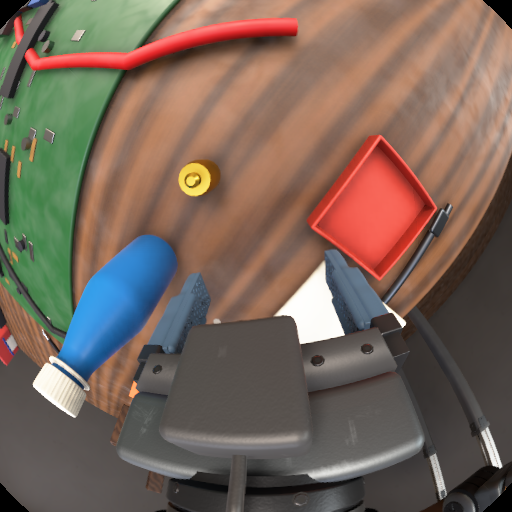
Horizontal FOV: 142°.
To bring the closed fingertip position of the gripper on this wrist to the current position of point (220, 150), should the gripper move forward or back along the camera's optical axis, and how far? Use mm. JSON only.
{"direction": "back", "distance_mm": 20}

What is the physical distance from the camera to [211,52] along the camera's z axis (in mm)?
98

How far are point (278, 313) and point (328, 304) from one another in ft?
0.163

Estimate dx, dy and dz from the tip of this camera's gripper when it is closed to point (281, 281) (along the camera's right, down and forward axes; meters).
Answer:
(0.017, 0.007, 0.032)

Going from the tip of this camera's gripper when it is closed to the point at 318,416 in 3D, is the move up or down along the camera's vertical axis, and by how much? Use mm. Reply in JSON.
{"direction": "down", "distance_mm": 27}

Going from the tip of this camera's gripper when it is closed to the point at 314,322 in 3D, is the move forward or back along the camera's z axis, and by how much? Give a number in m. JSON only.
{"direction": "forward", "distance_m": 0.037}

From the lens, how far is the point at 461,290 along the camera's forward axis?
1063 mm

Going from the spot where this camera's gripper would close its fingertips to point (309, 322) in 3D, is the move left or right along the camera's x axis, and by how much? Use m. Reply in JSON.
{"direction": "right", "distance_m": 0.048}

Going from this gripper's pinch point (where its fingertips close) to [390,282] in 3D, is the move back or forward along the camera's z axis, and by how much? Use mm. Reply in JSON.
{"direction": "forward", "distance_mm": 32}

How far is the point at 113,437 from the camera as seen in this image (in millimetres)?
313

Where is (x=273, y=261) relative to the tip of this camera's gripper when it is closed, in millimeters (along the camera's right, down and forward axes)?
(9, -12, 22)

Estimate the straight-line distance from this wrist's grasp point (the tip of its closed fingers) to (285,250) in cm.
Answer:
3.3

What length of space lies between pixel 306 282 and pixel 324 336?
71 mm

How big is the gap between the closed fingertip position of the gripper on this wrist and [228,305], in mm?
67

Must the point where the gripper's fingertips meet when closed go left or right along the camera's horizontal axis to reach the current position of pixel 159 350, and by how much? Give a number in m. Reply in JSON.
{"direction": "left", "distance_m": 0.054}

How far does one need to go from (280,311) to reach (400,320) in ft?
0.460

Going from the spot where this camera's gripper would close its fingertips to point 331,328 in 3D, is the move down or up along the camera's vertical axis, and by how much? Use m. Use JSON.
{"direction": "down", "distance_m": 0.059}

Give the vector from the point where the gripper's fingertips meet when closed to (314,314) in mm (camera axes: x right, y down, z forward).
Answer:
(51, 41, 34)

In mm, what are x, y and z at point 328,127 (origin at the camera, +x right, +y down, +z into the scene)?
(54, -96, 126)

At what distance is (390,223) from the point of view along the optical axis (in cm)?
15.6
